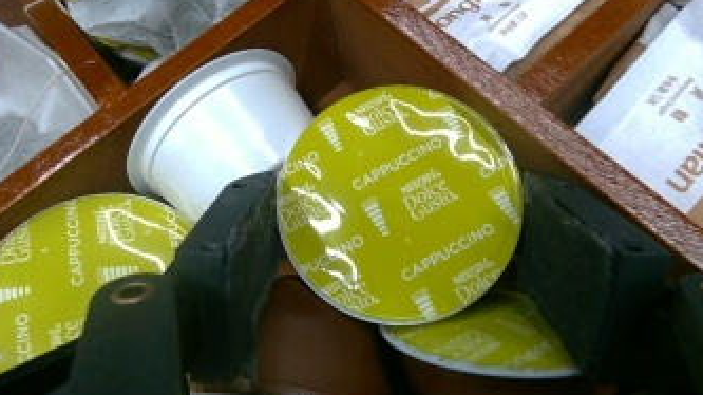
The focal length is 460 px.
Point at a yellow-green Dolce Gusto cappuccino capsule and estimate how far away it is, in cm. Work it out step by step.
Location: (397, 203)
Opposite edges: (277, 204), (520, 204)
Apparent span = 520 - 277 = 243 px
Real span ~ 4.5 cm
Distance = focal length * real span / apparent span = 460 * 4.5 / 243 = 8.5 cm
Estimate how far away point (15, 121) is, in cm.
13.1
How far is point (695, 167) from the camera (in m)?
0.100
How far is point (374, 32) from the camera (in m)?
0.116
